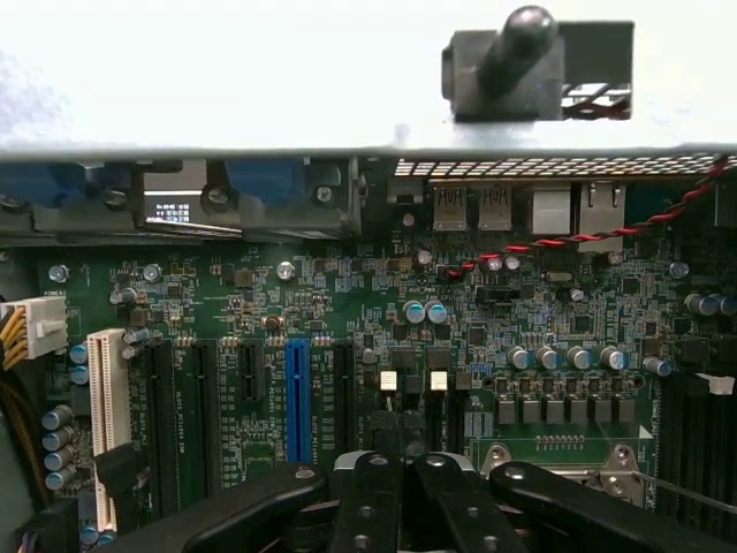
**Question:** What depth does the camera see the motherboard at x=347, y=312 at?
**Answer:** I'd estimate 20.0 centimeters.

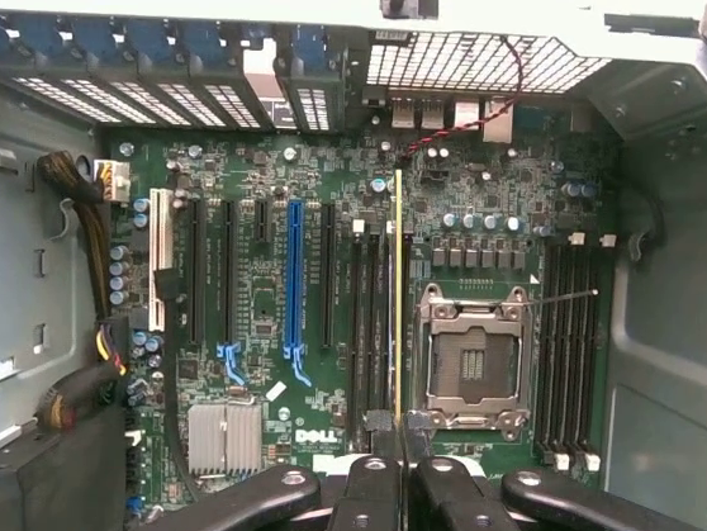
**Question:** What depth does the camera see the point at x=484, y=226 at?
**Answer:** I'd estimate 31.9 centimeters.

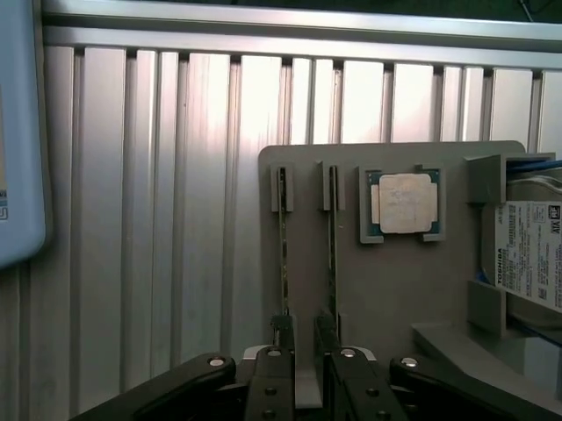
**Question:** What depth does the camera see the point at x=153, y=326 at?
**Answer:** I'd estimate 27.2 centimeters.

